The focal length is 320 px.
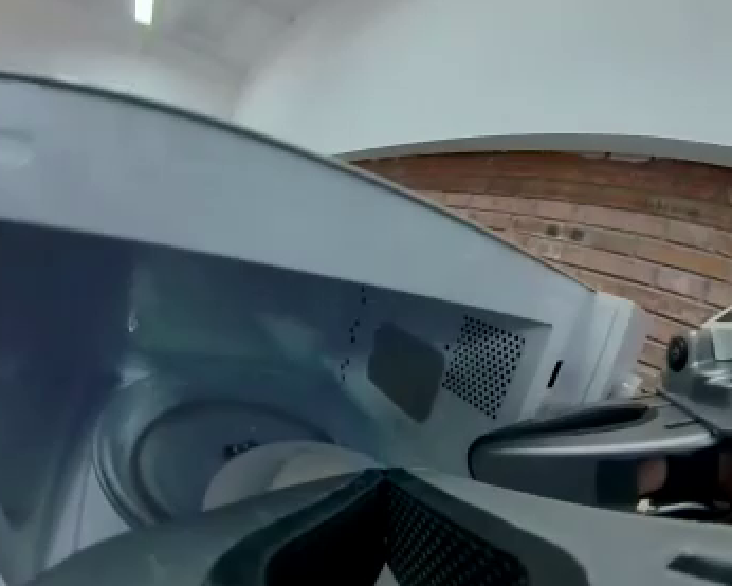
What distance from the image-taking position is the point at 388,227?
0.103 meters

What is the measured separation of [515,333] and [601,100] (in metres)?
0.813

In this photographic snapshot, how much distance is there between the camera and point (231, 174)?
0.247 feet

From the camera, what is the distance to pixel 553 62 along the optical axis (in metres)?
0.726

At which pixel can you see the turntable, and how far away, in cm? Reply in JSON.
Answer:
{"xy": [149, 449], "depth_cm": 20.6}

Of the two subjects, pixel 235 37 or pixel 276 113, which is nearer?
pixel 276 113

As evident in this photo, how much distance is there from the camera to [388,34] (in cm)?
138.3

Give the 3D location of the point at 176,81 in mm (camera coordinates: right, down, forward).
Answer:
(-2437, -2744, 3418)

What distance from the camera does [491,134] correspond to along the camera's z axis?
0.878m

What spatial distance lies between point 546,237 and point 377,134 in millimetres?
863

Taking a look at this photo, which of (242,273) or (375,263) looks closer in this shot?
(375,263)

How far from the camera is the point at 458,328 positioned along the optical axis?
0.257 m

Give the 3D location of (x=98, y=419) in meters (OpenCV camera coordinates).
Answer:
(-0.224, 0.103, 0.212)

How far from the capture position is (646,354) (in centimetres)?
59.4

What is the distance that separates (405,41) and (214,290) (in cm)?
152.7

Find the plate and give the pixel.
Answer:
(265, 472)

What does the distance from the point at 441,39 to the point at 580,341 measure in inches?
54.74

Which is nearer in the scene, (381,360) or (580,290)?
(580,290)

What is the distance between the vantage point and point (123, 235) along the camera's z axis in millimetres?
67
